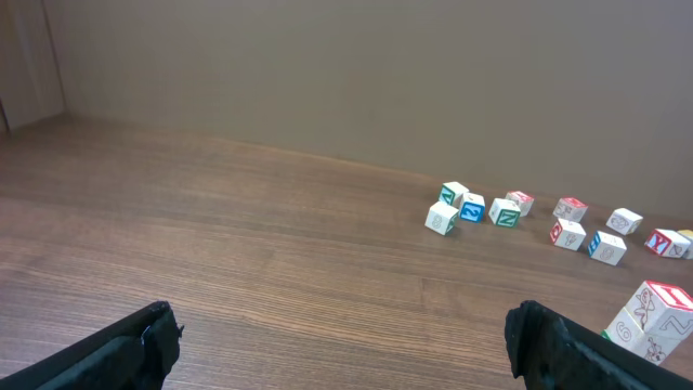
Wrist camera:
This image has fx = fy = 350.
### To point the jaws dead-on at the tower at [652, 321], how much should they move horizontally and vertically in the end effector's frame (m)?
The gripper should go 0.235 meters to the right and 0.133 meters down.

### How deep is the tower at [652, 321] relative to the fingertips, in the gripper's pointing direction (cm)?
Estimated 12.8 centimeters.

